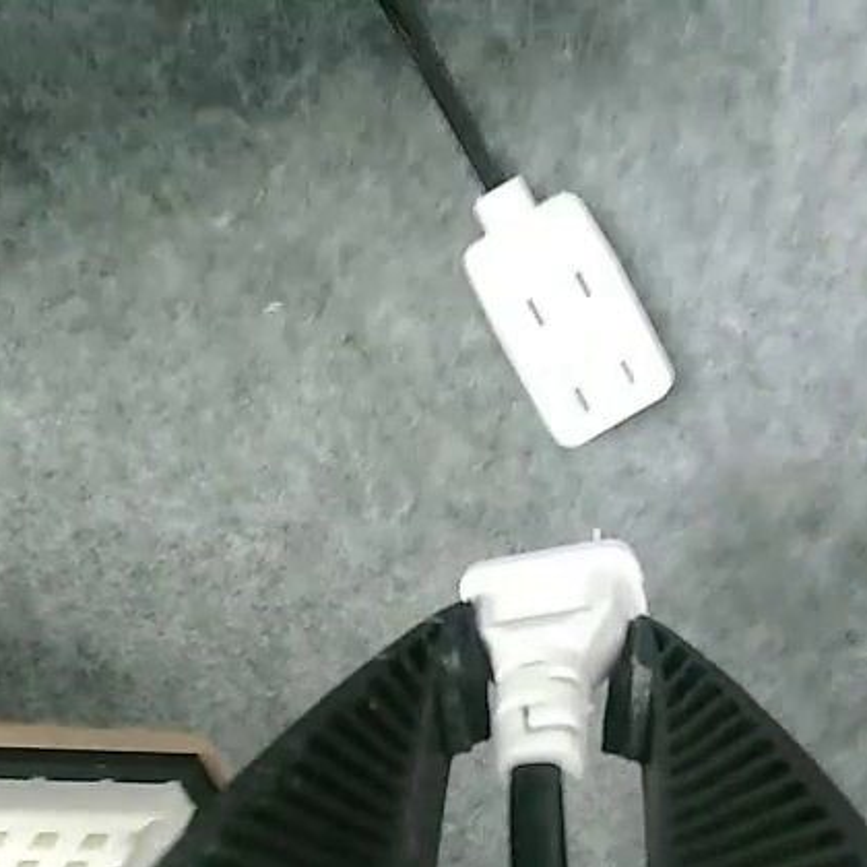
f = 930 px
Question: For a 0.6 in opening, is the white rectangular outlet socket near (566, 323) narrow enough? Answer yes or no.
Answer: No.

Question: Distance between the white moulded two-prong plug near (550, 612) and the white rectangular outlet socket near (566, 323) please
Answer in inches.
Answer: 4.0 in.

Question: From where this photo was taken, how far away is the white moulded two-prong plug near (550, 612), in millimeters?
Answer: 131 mm.

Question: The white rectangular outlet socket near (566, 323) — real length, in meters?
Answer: 0.062 m.

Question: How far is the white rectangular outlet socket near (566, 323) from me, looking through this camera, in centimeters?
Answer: 21.7 cm.

